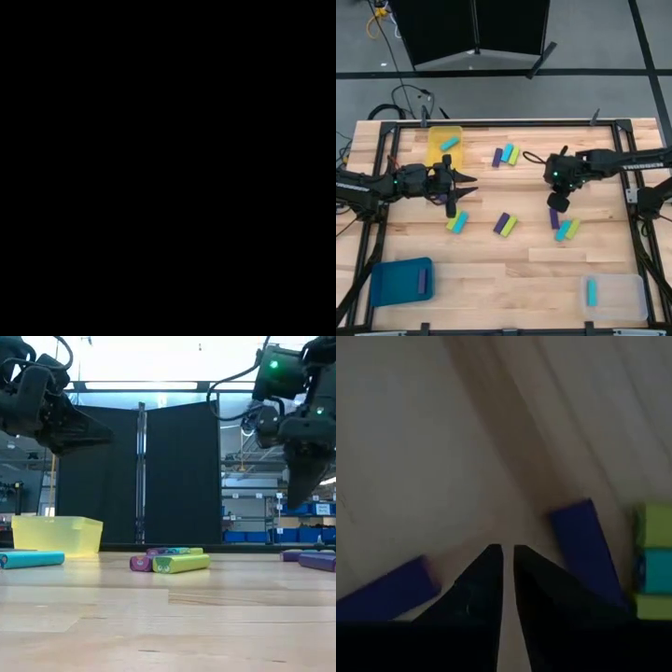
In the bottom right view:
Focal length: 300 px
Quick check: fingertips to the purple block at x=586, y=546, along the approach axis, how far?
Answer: 1.9 inches
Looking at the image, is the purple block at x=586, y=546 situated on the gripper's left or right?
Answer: right
